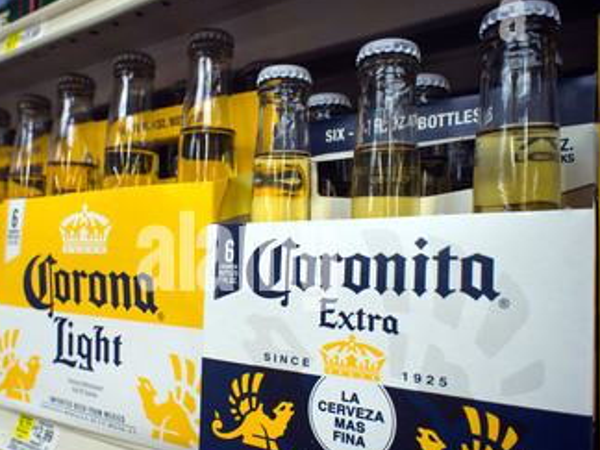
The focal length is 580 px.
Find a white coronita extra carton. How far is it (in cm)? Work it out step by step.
Pixel: (408, 371)
Opposite edges: (204, 334), (593, 404)
Span in the image = sqrt((593 - 204)^2 + (404 - 334)^2) = 395 px
Real span ≈ 15.5 cm
Distance = focal length * real span / span in the image = 580 * 15.5 / 395 = 22.8 cm
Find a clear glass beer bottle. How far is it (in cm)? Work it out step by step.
Pixel: (519, 110)
Opposite edges: (515, 210), (523, 0)
Span in the image = sqrt((523 - 515)^2 + (210 - 0)^2) = 210 px
Real span ≈ 8.8 cm
Distance = focal length * real span / span in the image = 580 * 8.8 / 210 = 24.3 cm
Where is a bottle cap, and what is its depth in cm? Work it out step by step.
Pixel: (519, 12)
Opposite edges: (482, 19), (556, 6)
Span in the image = sqrt((556 - 482)^2 + (19 - 6)^2) = 75 px
Real span ≈ 3.1 cm
Distance = focal length * real span / span in the image = 580 * 3.1 / 75 = 24.0 cm
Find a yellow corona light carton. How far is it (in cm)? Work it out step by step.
Pixel: (106, 312)
Opposite edges: (100, 432), (115, 189)
Span in the image = sqrt((115 - 100)^2 + (432 - 189)^2) = 243 px
Real span ≈ 13.9 cm
Distance = focal length * real span / span in the image = 580 * 13.9 / 243 = 33.2 cm
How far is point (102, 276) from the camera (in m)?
0.334
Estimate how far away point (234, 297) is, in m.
0.273
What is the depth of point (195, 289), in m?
0.295
